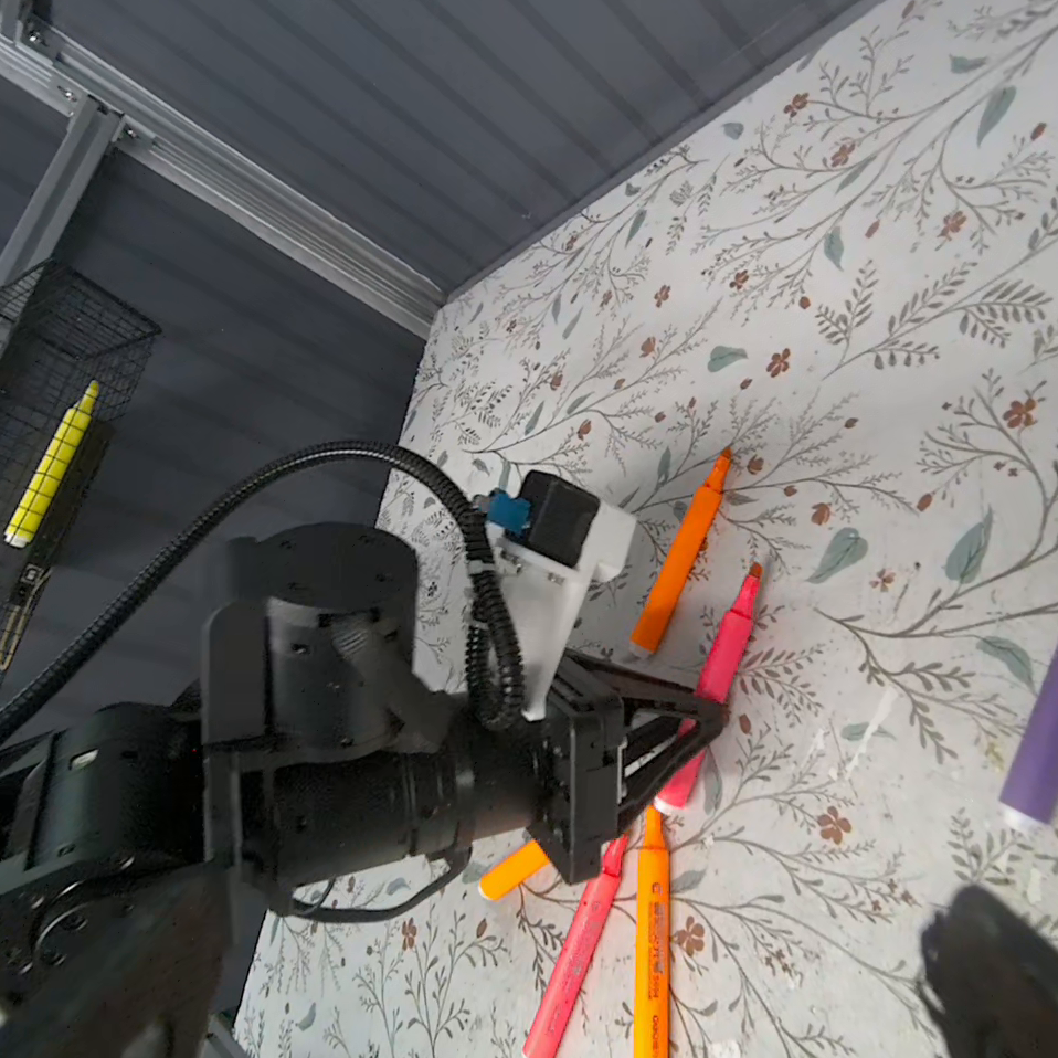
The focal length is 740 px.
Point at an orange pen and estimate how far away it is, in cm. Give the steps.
Location: (706, 504)
Endpoints: (641, 648), (728, 450)
Apparent size = sqrt((728 - 641)^2 + (648 - 450)^2) = 216 px
Actual size ≈ 11.7 cm
Distance = focal length * actual size / apparent size = 740 * 11.7 / 216 = 40.1 cm
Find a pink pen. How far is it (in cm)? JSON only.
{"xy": [543, 1037], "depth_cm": 37.2}
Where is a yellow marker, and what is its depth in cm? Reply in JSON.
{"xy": [73, 425], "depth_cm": 54.1}
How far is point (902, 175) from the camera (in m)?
0.41
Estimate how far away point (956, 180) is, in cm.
38.2
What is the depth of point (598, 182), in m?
0.72
